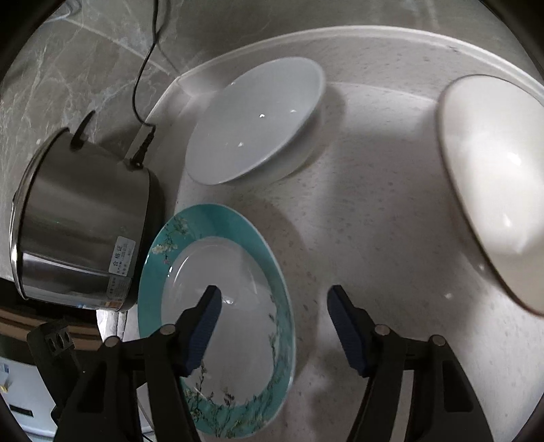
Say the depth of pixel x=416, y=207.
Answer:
Depth: 10.4 cm.
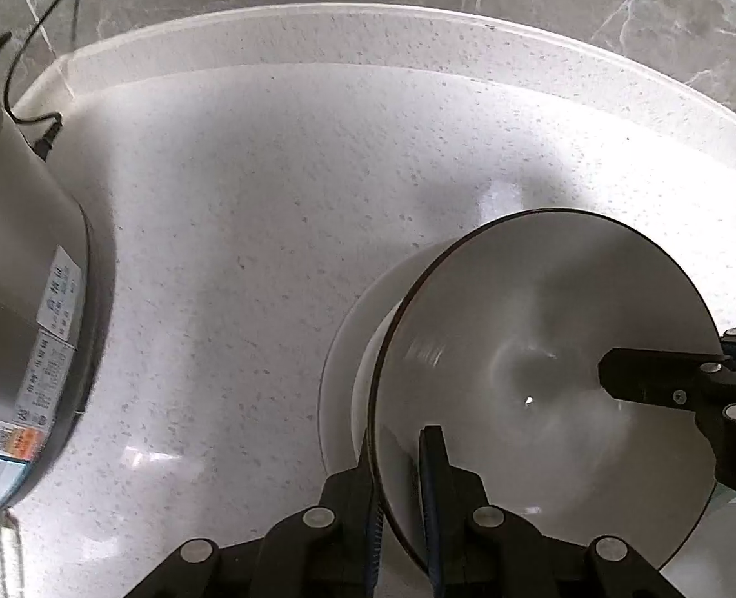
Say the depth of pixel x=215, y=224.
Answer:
Depth: 21.5 cm.
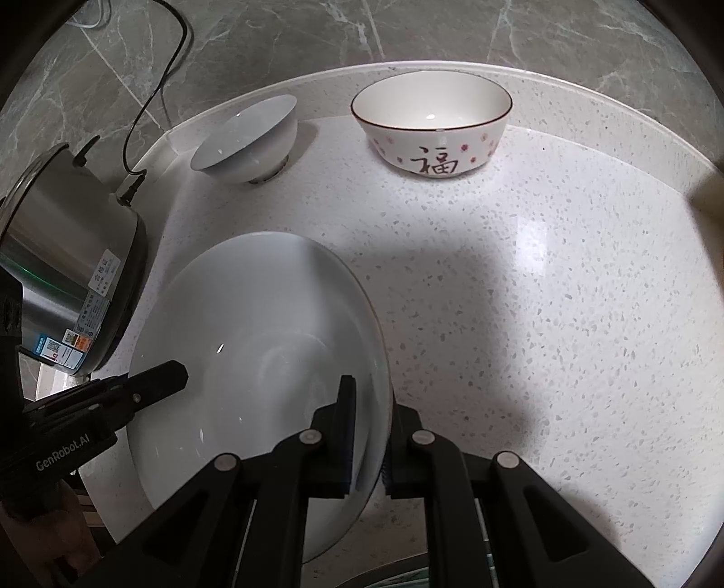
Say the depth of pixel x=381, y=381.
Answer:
Depth: 8.7 cm.
